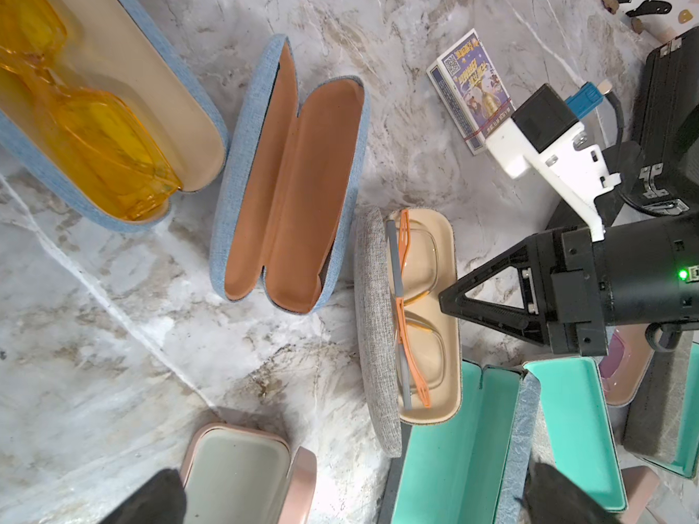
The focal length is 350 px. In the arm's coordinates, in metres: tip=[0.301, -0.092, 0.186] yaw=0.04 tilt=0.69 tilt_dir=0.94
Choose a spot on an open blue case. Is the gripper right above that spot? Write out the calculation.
Open blue case: at (289, 188)
Where the gripper would land: (246, 374)
Offset right in the picture ≈ 0.026 m
Offset up in the picture ≈ 0.123 m
Picture right, in the arm's axes = (cos(yaw), sin(yaw)) = (cos(0.04), sin(0.04)) = (0.999, 0.040)
Picture up, in the arm's axes = (-sin(yaw), cos(yaw)) = (-0.040, 0.999)
Move = offset right · picture right + offset up · picture up = 0.026 · (0.999, 0.040) + 0.123 · (-0.040, 0.999) = (0.021, 0.124) m
New position = tip + move = (0.301, -0.092) + (0.021, 0.124) = (0.322, 0.032) m
Length of the move = √(0.021² + 0.124²) = 0.126 m
Lined up (within 0.02 m)? 0.126 ≥ 0.02, so no
